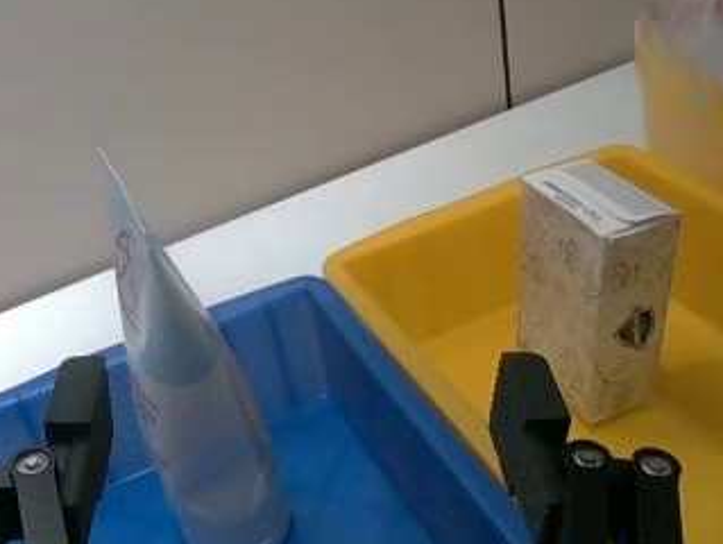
Using depth, how far is pixel 30,28 from pixel 270,273? Round it. Spell it out. -> twenty centimetres
If I'm looking through this camera, how far away is pixel 583,218? Round it. Spell it out. -> thirty-six centimetres
What's the range from the camera to pixel 87,459? Round it. Spell it out. -> sixteen centimetres
distance pixel 583,218 and pixel 139,78
Round it. Spell it out. -> twenty-nine centimetres
camera to pixel 69,468 distance pls
Round it. Spell it out. -> fifteen centimetres
From the camera's point of view, is pixel 30,28 more than 30 centimetres away? Return a boolean. -> true
How far off is pixel 266,493 from pixel 69,468? Round it. Spell it out. -> nineteen centimetres
How far from the camera would you say pixel 266,493 is? Round it. Spell it out. -> thirty-four centimetres
